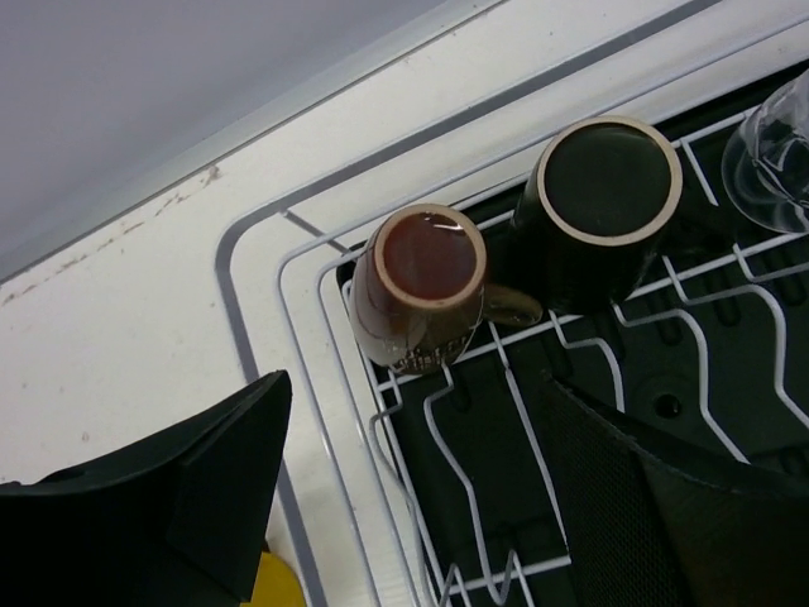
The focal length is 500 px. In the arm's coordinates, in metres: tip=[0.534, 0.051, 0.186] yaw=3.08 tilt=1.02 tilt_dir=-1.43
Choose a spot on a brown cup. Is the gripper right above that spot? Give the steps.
Brown cup: at (422, 296)
Spot straight below the gripper: (489, 369)
Gap right in the picture ~ -0.005 m
Gap up in the picture ~ 0.026 m
Picture right, in the arm's axes = (cos(yaw), sin(yaw)) = (cos(3.08), sin(3.08)) = (-0.998, 0.062)
Picture up, in the arm's axes = (-sin(yaw), cos(yaw)) = (-0.062, -0.998)
Move = gap right * picture right + gap up * picture up = -0.005 * (-0.998, 0.062) + 0.026 * (-0.062, -0.998) = (0.003, -0.026) m
New position = tip + move = (0.534, 0.051) + (0.003, -0.026) = (0.537, 0.025) m
Length of the move = sqrt(0.003**2 + (-0.026)**2) = 0.026 m
Lined up (within 0.02 m)? 0.026 >= 0.02, so no
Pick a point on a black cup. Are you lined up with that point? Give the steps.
Black cup: at (599, 199)
Spot straight below the gripper: (489, 369)
Gap right in the picture ~ 0.057 m
Gap up in the picture ~ 0.060 m
Picture right, in the arm's axes = (cos(yaw), sin(yaw)) = (cos(3.08), sin(3.08)) = (-0.998, 0.062)
Picture up, in the arm's axes = (-sin(yaw), cos(yaw)) = (-0.062, -0.998)
Move = gap right * picture right + gap up * picture up = 0.057 * (-0.998, 0.062) + 0.060 * (-0.062, -0.998) = (-0.061, -0.056) m
New position = tip + move = (0.534, 0.051) + (-0.061, -0.056) = (0.473, -0.005) m
Length of the move = sqrt((-0.061)**2 + (-0.056)**2) = 0.083 m
Lined up (within 0.02 m)? 0.083 >= 0.02, so no
